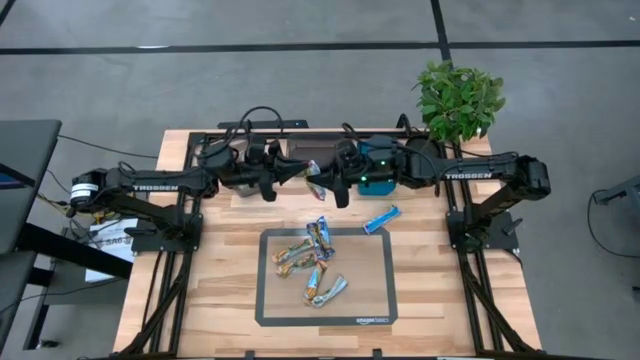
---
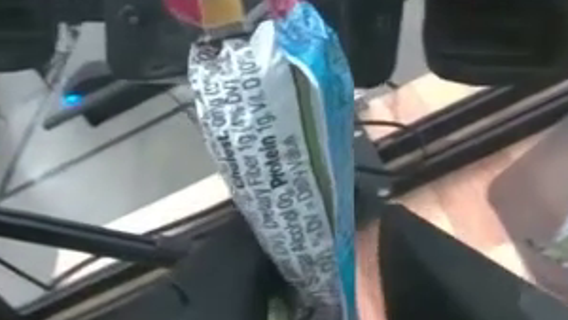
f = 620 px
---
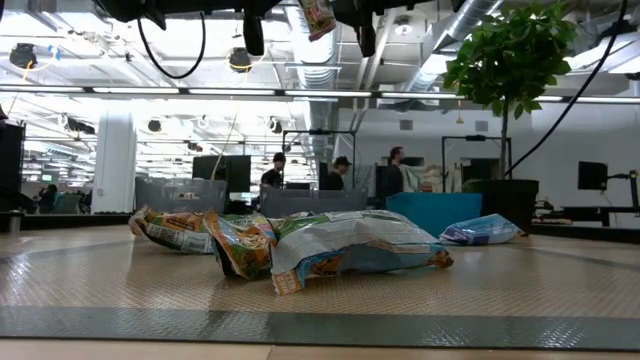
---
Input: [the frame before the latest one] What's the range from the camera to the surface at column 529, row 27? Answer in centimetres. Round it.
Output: 18
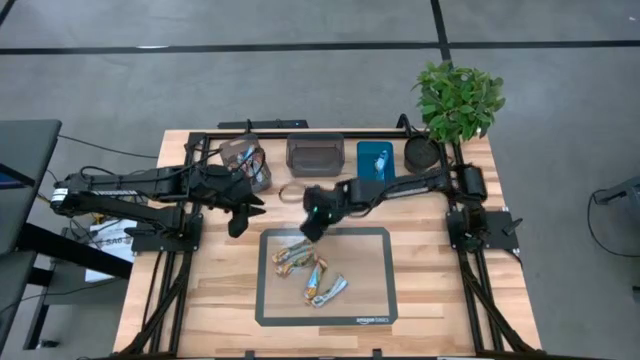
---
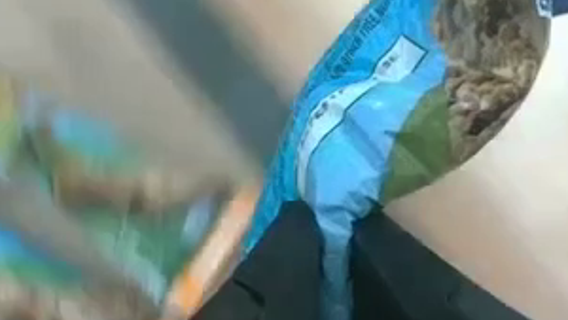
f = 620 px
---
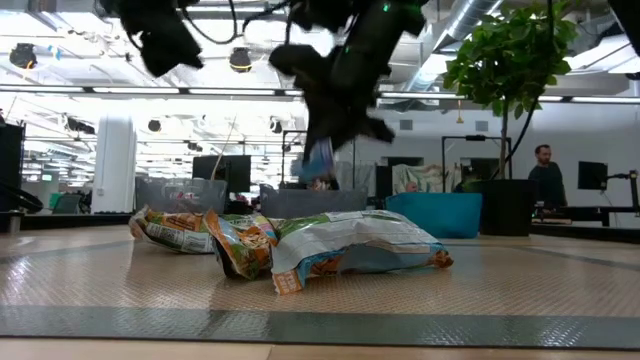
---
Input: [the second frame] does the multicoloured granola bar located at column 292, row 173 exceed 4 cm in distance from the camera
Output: Yes.
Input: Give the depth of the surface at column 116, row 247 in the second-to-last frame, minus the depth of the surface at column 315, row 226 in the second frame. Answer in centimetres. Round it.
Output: 11
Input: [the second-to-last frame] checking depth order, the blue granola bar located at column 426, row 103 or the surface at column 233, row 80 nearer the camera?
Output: blue granola bar located at column 426, row 103
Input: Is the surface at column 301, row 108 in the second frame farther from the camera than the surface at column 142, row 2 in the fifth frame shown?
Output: No.
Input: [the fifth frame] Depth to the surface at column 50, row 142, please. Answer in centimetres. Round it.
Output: 20
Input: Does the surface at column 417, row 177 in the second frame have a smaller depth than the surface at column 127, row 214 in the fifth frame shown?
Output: No.
